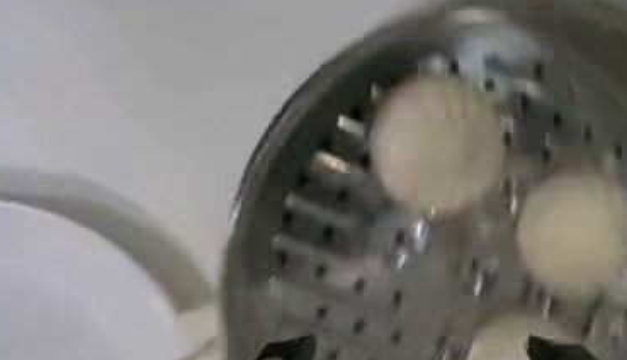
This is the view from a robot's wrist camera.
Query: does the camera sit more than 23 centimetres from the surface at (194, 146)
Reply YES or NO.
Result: YES.
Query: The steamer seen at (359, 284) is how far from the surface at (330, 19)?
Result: 23 centimetres.
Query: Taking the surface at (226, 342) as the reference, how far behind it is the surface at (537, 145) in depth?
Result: 5 centimetres.
